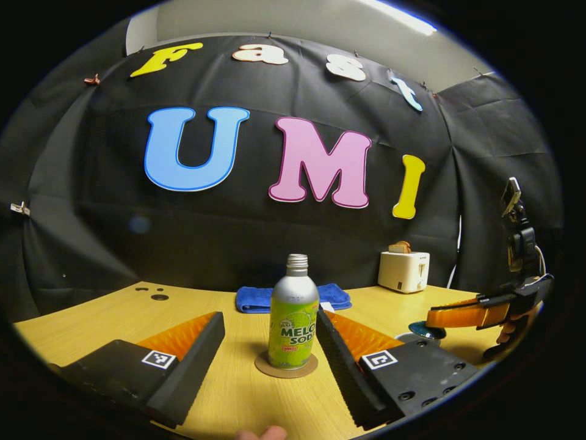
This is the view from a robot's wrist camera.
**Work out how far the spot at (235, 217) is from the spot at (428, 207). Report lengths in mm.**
769 millimetres

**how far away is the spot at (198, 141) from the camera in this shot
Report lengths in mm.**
487 millimetres

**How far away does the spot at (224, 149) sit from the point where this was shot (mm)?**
504 millimetres

